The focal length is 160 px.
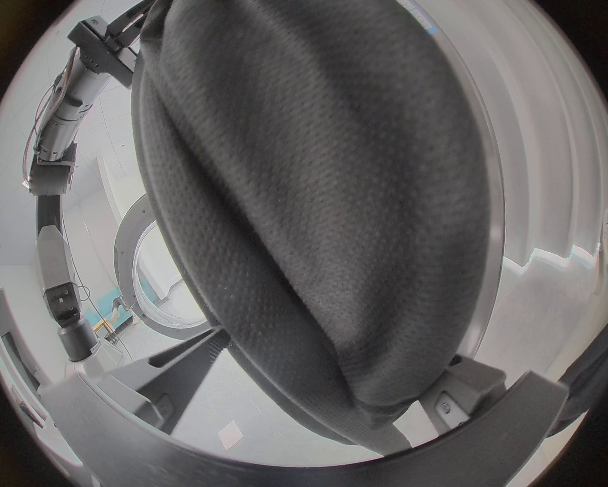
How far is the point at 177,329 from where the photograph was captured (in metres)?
0.361

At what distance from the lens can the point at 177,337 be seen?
0.360m
